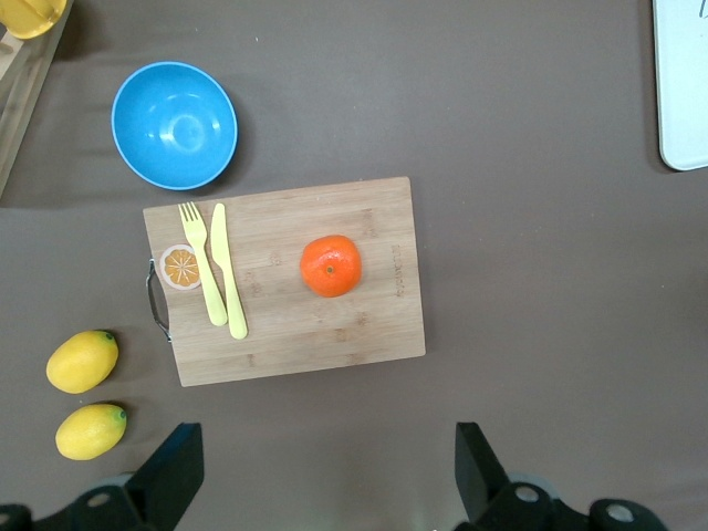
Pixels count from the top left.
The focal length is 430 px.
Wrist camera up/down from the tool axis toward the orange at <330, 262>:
Up
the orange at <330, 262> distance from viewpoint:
48.7 cm
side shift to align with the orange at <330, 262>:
2.1 cm left
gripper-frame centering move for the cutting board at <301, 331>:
6.3 cm left; 5.2 cm down
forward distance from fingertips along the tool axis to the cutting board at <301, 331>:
39.1 cm
